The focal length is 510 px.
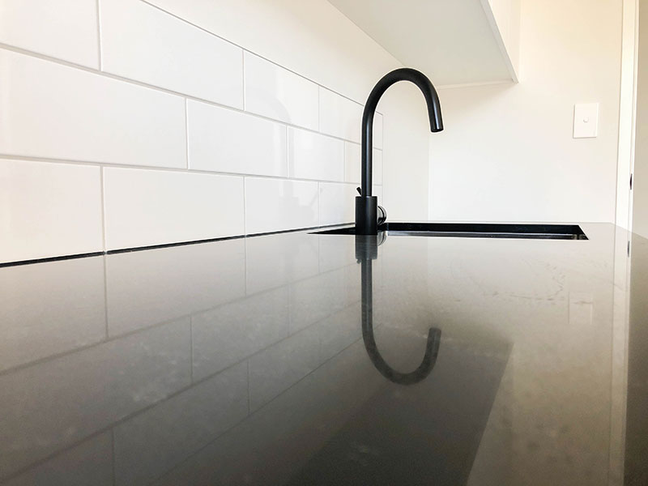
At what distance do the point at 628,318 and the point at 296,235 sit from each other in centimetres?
79

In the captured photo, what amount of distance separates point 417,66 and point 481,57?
0.24 metres

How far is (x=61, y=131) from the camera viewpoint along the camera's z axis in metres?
0.60

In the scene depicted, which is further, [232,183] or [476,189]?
[476,189]

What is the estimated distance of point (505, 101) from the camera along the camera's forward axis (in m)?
2.02

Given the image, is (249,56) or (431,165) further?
(431,165)

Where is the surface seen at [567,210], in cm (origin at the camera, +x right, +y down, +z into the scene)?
(91, -12, 193)

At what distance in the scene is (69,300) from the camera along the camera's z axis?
0.35m

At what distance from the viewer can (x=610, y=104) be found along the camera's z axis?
186 centimetres

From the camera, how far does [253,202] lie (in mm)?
975

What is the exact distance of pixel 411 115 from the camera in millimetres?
1955

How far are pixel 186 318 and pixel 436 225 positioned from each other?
46.3 inches

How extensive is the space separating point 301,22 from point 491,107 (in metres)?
1.14

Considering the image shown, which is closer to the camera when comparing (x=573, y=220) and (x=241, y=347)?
(x=241, y=347)

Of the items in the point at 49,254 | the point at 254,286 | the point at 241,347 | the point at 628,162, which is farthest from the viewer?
the point at 628,162

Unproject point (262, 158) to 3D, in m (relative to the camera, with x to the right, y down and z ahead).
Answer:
(-0.12, -0.17, 1.01)

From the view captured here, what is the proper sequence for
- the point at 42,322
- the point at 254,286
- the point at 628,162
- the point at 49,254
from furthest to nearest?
1. the point at 628,162
2. the point at 49,254
3. the point at 254,286
4. the point at 42,322

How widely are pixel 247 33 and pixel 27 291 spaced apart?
721mm

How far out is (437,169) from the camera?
217 centimetres

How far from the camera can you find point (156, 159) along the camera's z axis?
75 cm

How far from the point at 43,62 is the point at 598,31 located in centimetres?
192

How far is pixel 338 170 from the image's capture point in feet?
4.39

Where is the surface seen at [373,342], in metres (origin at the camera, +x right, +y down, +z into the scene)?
(0.02, 0.04, 0.20)
